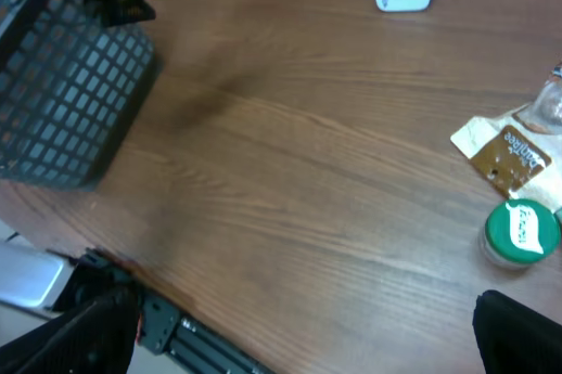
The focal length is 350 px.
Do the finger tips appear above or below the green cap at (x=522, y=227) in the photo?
below
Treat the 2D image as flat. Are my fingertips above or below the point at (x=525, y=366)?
above
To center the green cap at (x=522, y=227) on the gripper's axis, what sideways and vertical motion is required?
21.4 centimetres right, then 12.1 centimetres down
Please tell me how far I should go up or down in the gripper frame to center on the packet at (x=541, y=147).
7.1 centimetres down
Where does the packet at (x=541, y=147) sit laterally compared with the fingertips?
28.0 centimetres right
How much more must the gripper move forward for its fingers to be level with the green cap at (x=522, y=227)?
23.0 centimetres
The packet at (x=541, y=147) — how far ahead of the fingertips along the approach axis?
32.8 centimetres
